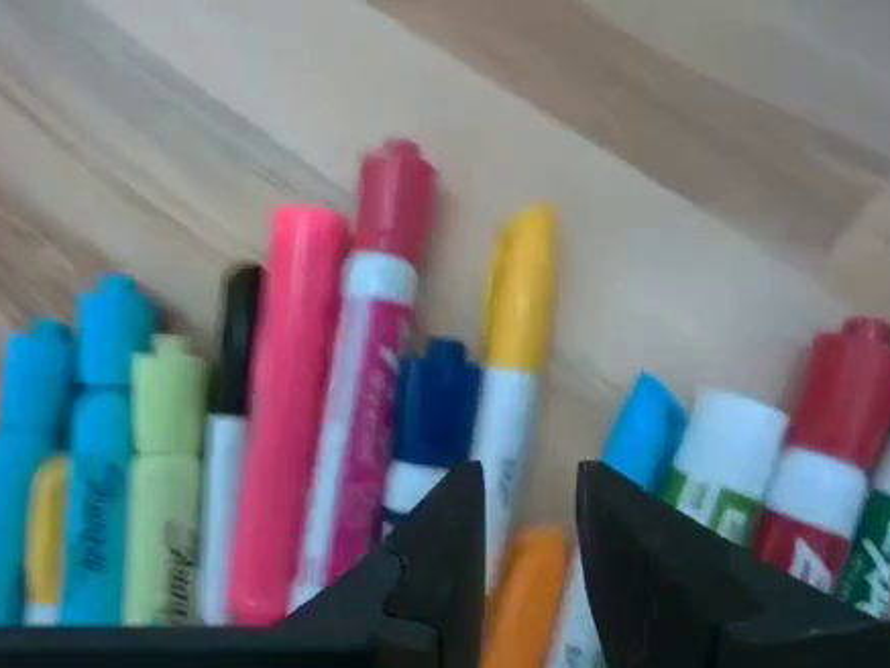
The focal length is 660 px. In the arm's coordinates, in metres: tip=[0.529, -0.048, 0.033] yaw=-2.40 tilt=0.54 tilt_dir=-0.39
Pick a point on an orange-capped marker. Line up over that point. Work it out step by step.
Orange-capped marker: at (520, 587)
Spot straight below the gripper: (561, 473)
Error right in the picture ≈ -0.008 m
Error up in the picture ≈ -0.024 m
Picture right, in the arm's axes = (cos(yaw), sin(yaw)) = (cos(-2.40), sin(-2.40)) = (-0.737, -0.675)
Picture up, in the arm's axes = (-sin(yaw), cos(yaw)) = (0.675, -0.737)
Move = error right × picture right + error up × picture up = -0.008 × (-0.737, -0.675) + (-0.024) × (0.675, -0.737) = (-0.010, 0.023) m
Goal = tip + move = (0.529, -0.048) + (-0.010, 0.023) = (0.519, -0.025) m
Distance to move = √((-0.010)² + 0.023²) = 0.025 m
Lined up to begin with (within 0.02 m)? 0.025 ≥ 0.02, so no
